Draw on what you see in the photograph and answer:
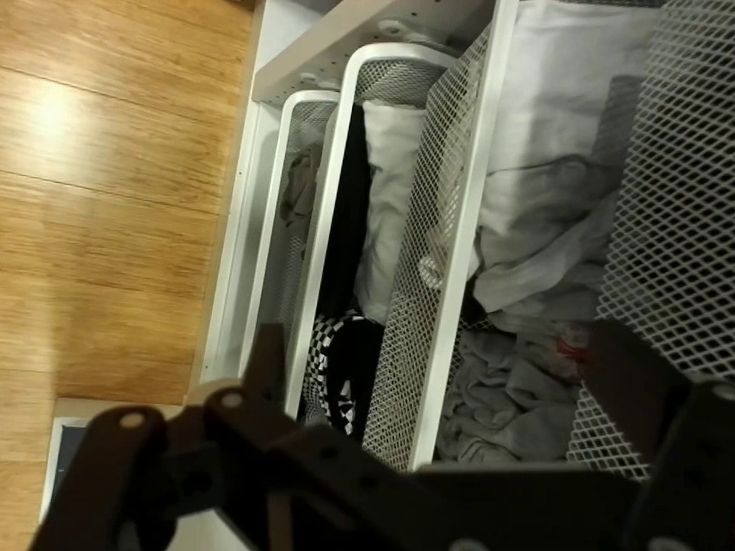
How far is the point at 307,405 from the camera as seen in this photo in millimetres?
564

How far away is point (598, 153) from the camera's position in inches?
13.91

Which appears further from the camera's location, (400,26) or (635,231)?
(400,26)

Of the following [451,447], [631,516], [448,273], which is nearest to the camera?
[631,516]

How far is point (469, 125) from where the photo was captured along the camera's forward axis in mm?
343

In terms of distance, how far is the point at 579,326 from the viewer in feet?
1.236

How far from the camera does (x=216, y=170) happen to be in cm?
87.3

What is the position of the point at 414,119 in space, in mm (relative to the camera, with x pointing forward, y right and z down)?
(467, 38, -129)

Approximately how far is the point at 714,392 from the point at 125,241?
2.727ft

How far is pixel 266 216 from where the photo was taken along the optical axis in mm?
675

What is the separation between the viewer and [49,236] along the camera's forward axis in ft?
2.543

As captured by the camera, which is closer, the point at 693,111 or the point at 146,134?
the point at 693,111

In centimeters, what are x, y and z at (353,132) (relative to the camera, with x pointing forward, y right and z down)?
(48.8, -1.3, -12.4)

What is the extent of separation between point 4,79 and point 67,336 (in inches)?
14.42

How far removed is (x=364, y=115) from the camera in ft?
1.568

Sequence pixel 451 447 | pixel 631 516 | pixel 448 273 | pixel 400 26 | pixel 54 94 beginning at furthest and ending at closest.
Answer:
1. pixel 54 94
2. pixel 400 26
3. pixel 451 447
4. pixel 448 273
5. pixel 631 516

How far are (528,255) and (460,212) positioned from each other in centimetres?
5.9

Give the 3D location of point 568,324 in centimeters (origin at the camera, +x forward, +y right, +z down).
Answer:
(38.1, 13.2, 3.2)

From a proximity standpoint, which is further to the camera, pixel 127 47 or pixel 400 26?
pixel 127 47

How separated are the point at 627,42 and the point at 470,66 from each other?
3.43 inches

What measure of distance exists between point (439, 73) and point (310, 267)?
0.652 ft

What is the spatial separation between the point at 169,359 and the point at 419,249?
0.597 m

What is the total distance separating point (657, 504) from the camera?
0.079 m
